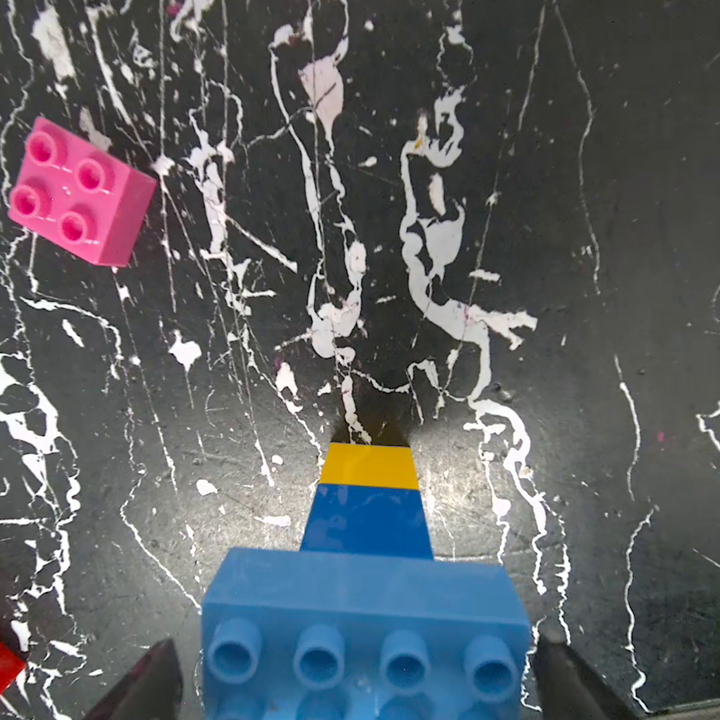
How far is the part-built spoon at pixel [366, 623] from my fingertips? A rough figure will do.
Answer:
The Euclidean distance from the gripper fingertips to the part-built spoon at pixel [366, 623] is 1 in.
